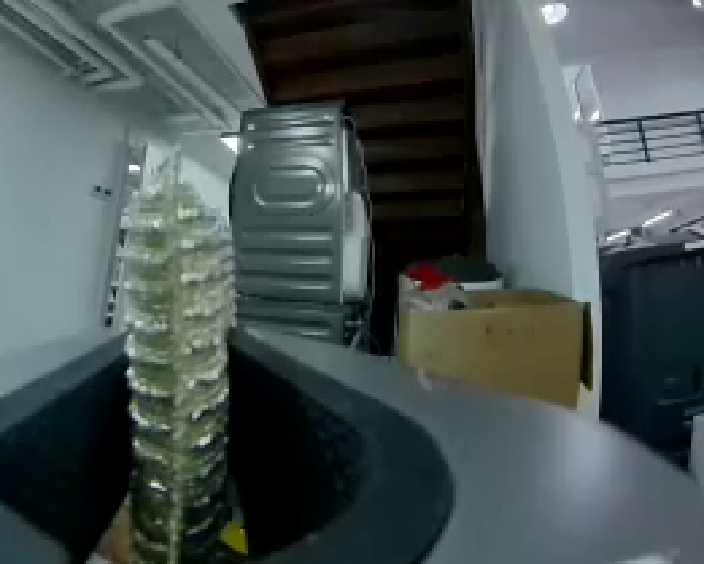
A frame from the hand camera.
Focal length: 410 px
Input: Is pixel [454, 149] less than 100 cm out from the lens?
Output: no
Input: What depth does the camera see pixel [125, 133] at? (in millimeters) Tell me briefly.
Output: The range from the camera to pixel [125, 133] is 2727 mm.
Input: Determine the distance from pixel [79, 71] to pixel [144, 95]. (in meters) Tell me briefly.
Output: Measured point to point, pixel [79, 71] and pixel [144, 95] are 0.692 m apart.
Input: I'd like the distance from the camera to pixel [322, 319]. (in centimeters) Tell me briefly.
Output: From the lens, pixel [322, 319] is about 162.3 cm away.
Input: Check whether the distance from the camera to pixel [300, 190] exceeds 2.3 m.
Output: no
